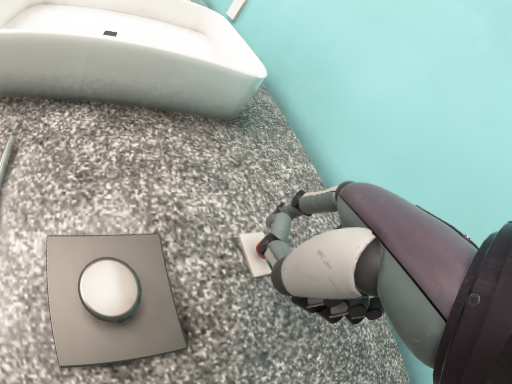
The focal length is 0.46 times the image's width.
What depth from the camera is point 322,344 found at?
214 mm

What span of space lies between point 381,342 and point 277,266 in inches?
10.87

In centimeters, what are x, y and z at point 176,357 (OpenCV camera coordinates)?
(-6.0, 12.6, 14.3)

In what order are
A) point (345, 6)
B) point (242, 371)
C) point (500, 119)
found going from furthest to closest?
1. point (345, 6)
2. point (500, 119)
3. point (242, 371)

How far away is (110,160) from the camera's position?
211 millimetres

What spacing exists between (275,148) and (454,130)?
28.7 cm

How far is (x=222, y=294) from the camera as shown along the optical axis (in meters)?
0.197

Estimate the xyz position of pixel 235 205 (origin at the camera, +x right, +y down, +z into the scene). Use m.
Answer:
(-0.023, 0.015, 0.269)

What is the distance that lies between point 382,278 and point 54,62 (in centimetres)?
32.7

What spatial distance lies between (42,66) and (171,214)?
23.1cm

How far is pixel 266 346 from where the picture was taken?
0.609ft

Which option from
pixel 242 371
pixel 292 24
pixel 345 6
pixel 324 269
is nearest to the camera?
pixel 324 269

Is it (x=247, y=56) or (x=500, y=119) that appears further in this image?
(x=247, y=56)

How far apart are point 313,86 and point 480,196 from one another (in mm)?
379

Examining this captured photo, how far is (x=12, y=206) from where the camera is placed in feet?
0.413

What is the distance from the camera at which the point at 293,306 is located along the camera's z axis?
0.746 feet

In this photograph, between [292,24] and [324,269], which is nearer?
[324,269]

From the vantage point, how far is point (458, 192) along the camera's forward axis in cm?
24.6

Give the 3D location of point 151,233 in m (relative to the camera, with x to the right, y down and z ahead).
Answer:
(-0.089, 0.035, 0.188)

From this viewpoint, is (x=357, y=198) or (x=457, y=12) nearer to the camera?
(x=357, y=198)

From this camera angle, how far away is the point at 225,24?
45.3cm

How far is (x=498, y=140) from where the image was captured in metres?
0.193

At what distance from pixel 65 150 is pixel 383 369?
1.528 feet
